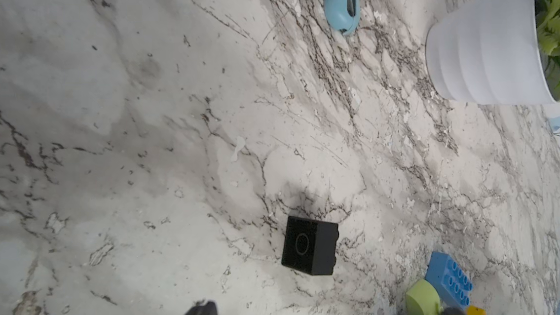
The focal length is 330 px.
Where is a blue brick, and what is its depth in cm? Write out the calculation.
Pixel: (447, 278)
Endpoints: (430, 258), (468, 305)
Apparent size = √((468 − 430)² + (305 − 258)²) = 60 px
Real size ≈ 6.7 cm
Depth = focal length × real size / apparent size = 330 × 6.7 / 60 = 36.9 cm
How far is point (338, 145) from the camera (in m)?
0.277
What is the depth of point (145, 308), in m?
0.172
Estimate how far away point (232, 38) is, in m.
0.216
